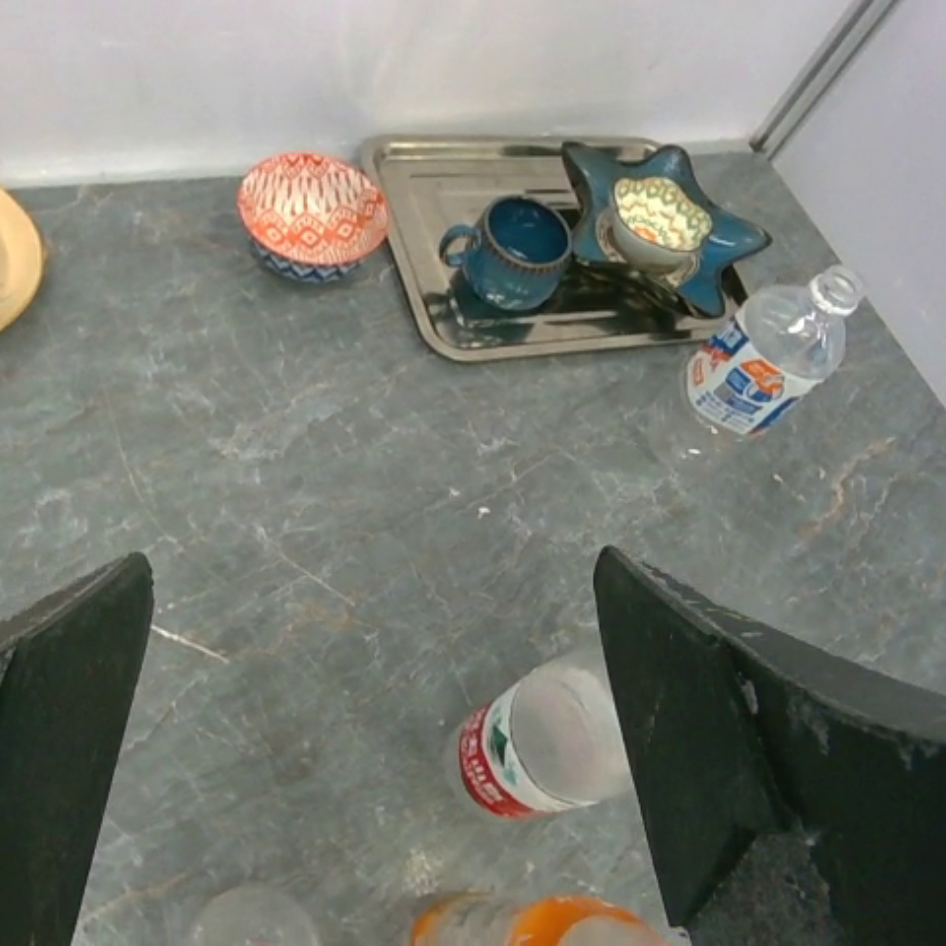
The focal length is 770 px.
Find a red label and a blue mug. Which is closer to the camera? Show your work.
Red label: at (473, 759), depth ≈ 40.7 cm
Blue mug: at (513, 261), depth ≈ 60.0 cm
Compare the depths: 40.7 < 60.0
Answer: red label
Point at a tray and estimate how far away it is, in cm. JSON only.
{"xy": [438, 182], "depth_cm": 71.8}
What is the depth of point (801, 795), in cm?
7.9
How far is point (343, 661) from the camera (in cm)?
48.7
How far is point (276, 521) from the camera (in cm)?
52.3
